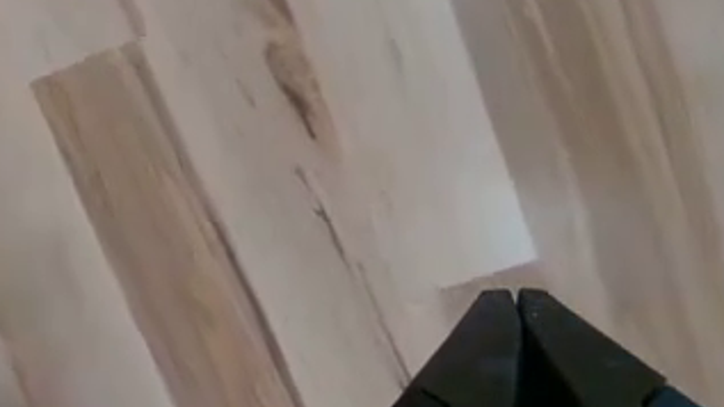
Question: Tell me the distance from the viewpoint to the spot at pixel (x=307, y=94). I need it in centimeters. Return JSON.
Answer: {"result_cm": 22.2}

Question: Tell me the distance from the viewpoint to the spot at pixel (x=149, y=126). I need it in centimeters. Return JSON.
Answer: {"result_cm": 23.7}

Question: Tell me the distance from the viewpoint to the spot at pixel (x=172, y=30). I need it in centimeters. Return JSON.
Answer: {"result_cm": 22.8}

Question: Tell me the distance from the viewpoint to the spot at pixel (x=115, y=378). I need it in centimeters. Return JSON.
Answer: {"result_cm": 26.1}

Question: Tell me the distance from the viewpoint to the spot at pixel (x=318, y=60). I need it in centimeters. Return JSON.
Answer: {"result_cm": 21.9}

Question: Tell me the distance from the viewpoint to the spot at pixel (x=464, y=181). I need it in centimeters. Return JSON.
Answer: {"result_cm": 21.7}

